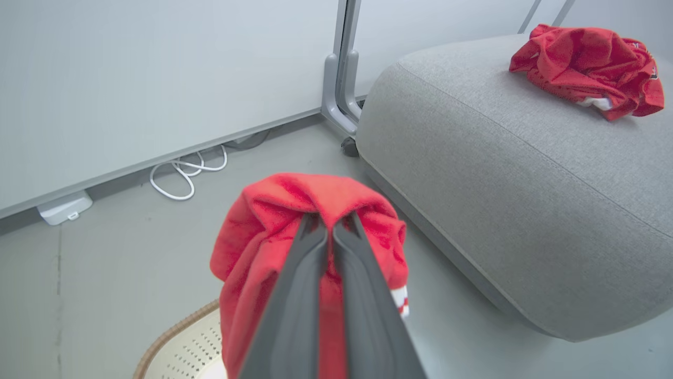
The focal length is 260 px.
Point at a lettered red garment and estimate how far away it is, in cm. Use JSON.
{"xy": [590, 66], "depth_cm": 33.9}
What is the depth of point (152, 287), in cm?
48.3
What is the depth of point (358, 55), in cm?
77.2
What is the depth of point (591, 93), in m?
0.341
